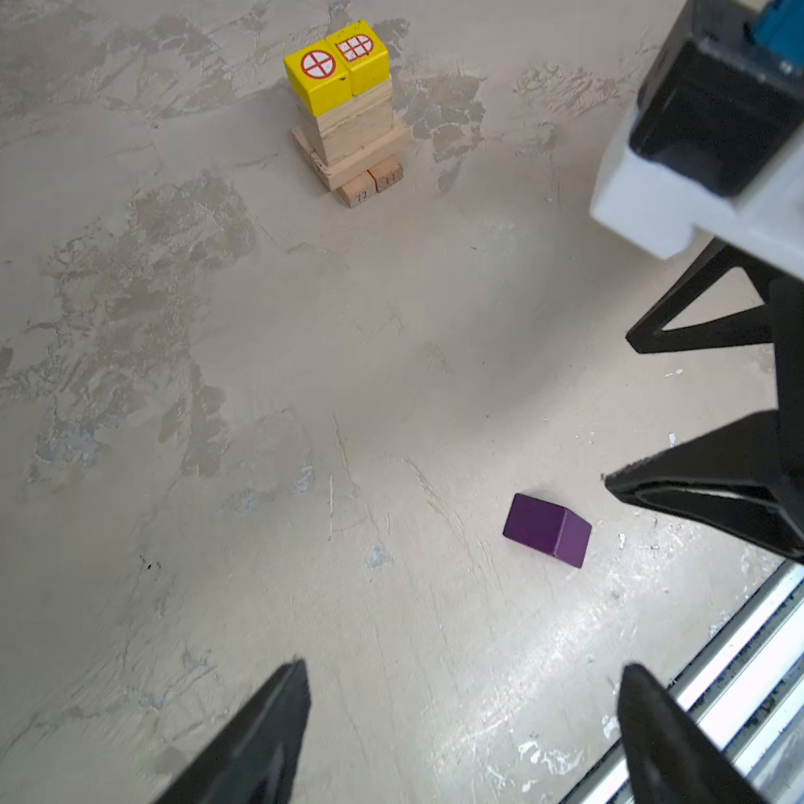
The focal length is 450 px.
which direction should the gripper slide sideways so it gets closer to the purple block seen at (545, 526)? right
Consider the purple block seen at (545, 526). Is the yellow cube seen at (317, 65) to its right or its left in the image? left
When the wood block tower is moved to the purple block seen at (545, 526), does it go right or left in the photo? right
